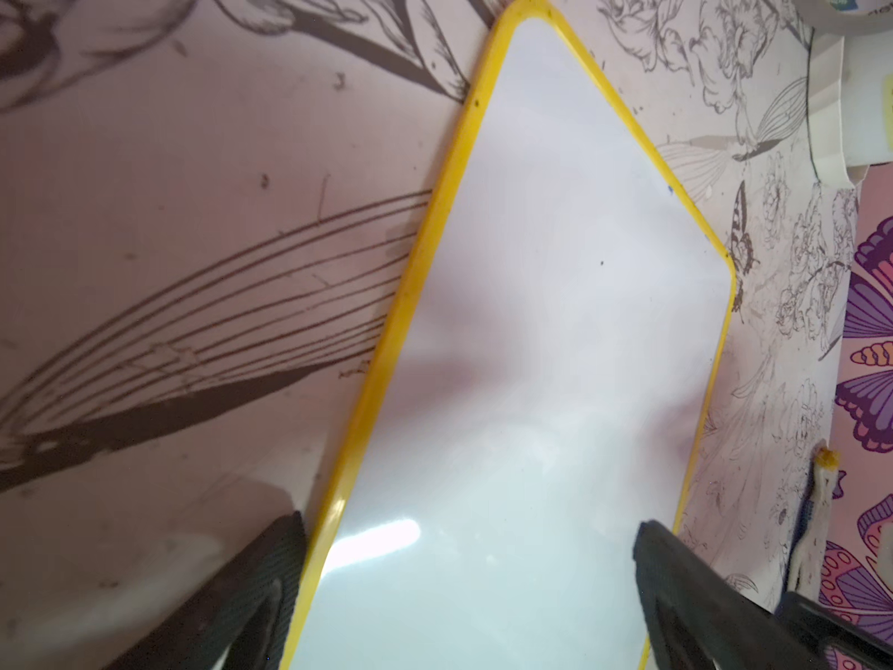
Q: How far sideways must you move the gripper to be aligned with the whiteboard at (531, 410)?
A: Right by 2.2cm
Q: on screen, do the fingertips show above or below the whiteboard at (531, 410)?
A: Below
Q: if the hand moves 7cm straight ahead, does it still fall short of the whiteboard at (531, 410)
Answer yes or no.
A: No
